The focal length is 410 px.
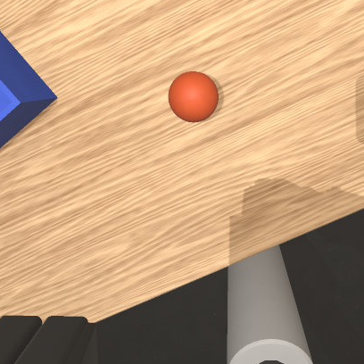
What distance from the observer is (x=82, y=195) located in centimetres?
40.4

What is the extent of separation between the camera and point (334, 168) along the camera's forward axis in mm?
369

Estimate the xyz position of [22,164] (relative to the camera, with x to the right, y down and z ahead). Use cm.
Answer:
(-15.0, -1.7, 40.3)

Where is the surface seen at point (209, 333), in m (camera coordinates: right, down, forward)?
(0.102, 0.537, 1.462)

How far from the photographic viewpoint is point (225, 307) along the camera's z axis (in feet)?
4.69

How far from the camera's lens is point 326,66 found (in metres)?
0.35

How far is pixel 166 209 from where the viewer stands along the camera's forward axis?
39.9cm

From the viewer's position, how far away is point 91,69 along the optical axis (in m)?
0.37

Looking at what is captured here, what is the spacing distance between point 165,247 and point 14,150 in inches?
6.70

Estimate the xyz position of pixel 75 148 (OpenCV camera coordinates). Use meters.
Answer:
(-0.099, -0.032, 0.393)

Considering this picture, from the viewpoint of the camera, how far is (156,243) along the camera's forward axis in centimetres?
40.9

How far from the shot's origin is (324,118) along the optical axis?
35.9cm

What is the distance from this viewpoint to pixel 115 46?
1.195ft
